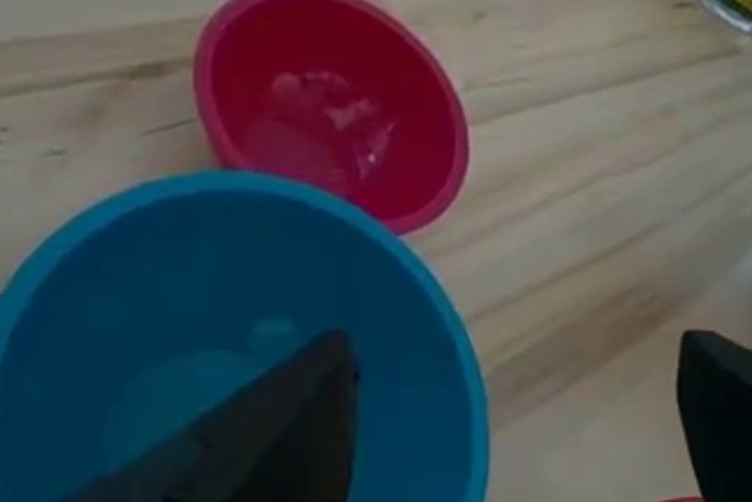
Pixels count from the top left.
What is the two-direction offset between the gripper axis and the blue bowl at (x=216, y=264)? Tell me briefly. Go 3.7 inches left and 1.6 inches down.
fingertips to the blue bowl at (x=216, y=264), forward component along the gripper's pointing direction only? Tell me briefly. The blue bowl at (x=216, y=264) is 5.6 inches ahead.
